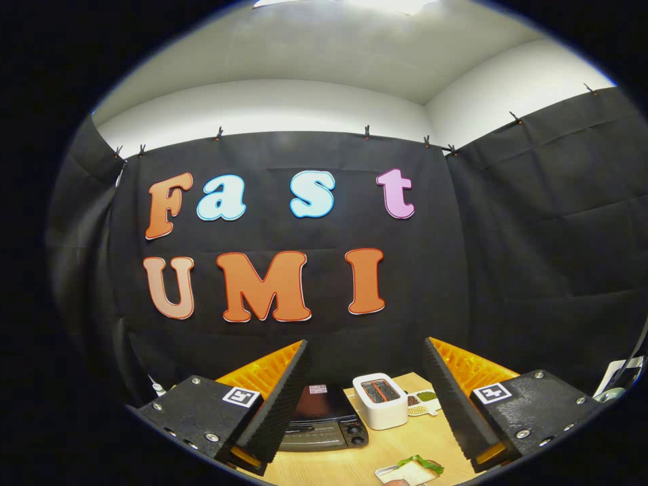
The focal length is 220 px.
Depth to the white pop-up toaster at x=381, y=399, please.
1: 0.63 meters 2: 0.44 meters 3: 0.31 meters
2

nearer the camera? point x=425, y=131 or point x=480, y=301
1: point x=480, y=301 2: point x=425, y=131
1

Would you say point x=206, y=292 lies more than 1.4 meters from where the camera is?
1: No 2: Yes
1

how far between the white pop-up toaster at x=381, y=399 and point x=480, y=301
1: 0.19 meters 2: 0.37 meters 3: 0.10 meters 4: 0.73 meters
4

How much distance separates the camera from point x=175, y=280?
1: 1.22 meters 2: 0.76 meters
2

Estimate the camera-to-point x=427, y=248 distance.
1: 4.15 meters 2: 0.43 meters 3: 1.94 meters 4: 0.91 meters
4

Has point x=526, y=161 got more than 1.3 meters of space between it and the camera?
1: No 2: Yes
1

